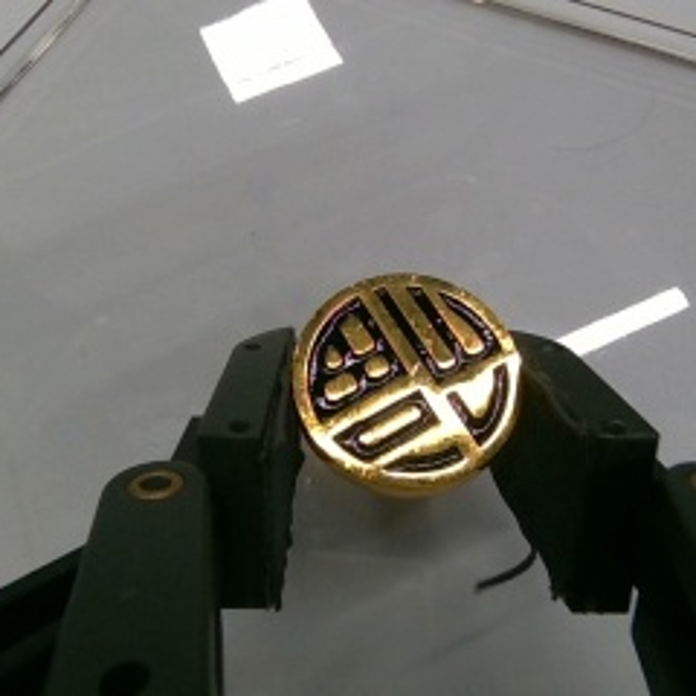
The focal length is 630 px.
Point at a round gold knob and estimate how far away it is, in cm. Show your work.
Location: (407, 361)
Endpoints: (407, 274), (407, 494)
Size in the image = 494 − 274 = 220 px
Actual size ≈ 3.2 cm
Depth = focal length × actual size / size in the image = 630 × 3.2 / 220 = 9.2 cm
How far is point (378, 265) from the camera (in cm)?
14.1
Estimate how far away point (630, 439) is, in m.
0.071
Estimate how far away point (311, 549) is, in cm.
11.8
